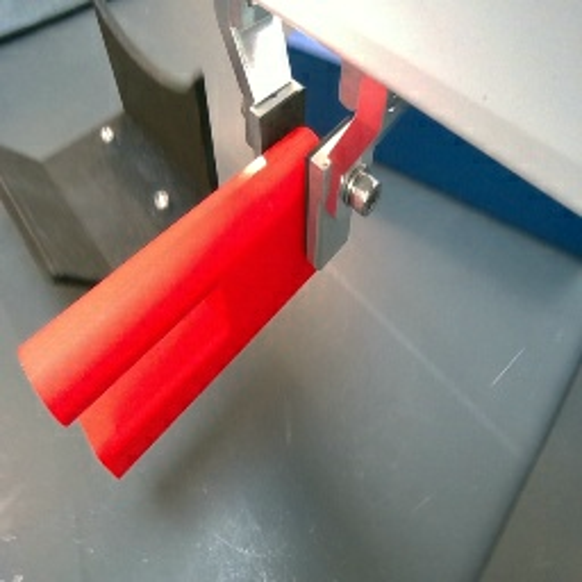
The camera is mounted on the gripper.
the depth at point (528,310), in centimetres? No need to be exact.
21 cm

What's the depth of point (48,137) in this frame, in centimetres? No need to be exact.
28 cm

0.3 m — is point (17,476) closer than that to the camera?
yes

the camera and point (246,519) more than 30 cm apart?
no

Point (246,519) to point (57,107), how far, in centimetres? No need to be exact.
30 cm

